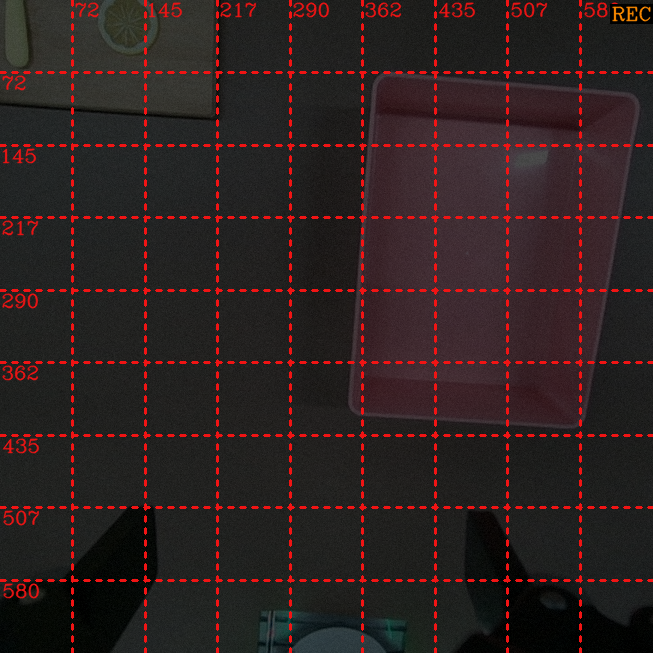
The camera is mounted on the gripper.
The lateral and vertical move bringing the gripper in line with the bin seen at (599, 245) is 252 mm right and 99 mm up.
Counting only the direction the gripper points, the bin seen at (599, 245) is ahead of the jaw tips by 348 mm.
